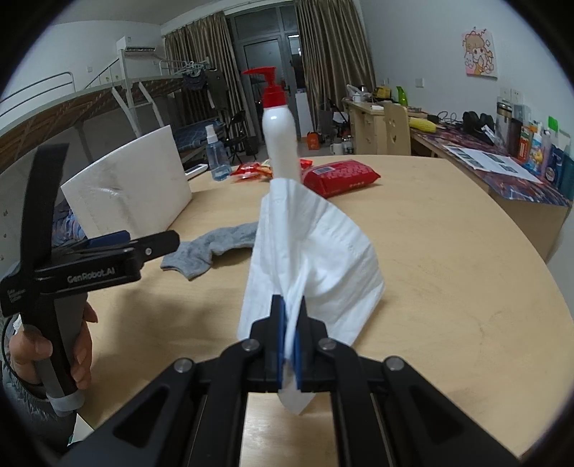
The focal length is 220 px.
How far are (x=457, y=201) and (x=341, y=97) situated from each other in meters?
3.373

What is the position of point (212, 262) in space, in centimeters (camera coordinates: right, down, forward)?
(-8.8, 2.1, 25.0)

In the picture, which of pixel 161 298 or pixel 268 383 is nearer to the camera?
pixel 268 383

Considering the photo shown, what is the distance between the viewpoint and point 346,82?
261.7 cm

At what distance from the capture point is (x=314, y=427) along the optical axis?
10.7 centimetres

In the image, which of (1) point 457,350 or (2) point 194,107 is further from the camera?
(2) point 194,107

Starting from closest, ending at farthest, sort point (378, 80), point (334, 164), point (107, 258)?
point (107, 258) < point (334, 164) < point (378, 80)

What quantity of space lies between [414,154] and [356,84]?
2856 mm

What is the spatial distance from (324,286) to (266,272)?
3.4 centimetres

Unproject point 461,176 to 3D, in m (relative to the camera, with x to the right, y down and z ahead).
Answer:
(0.379, -0.148, 0.348)

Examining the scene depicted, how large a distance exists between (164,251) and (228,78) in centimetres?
381.7

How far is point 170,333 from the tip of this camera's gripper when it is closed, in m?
0.133

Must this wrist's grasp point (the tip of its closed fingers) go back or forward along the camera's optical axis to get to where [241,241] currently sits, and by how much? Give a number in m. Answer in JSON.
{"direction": "forward", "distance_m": 0.113}

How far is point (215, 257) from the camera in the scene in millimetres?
258

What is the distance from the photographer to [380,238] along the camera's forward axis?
24.0 centimetres

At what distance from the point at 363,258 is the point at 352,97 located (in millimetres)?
2824

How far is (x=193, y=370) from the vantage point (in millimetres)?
61

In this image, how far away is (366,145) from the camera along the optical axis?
1.683 m

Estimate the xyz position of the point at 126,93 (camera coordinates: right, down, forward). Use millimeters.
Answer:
(-1402, -1317, 1179)

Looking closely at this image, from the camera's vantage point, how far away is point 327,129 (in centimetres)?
277.0

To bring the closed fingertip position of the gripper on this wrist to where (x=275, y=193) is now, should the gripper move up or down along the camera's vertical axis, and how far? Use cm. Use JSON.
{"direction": "up", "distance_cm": 6.7}

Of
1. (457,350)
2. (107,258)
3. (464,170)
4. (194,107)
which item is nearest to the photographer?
(107,258)

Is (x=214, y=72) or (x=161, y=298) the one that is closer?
(x=161, y=298)

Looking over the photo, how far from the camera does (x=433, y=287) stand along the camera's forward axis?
17.5cm

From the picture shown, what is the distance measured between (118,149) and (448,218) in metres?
0.467

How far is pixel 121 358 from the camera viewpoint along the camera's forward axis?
0.154 m

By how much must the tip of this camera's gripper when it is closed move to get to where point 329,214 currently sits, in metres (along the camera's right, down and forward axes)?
(0.025, -0.055, 0.002)
